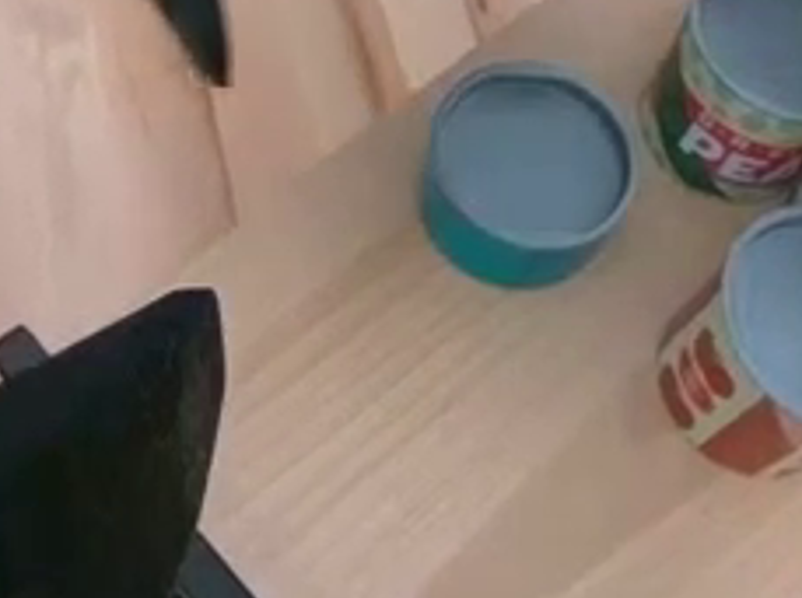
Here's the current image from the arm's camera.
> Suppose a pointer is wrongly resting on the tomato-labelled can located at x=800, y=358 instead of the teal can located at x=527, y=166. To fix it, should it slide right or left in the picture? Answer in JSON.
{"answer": "left"}
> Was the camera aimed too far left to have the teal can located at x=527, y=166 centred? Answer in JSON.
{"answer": "yes"}
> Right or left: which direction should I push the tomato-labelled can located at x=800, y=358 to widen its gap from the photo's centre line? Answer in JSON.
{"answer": "right"}
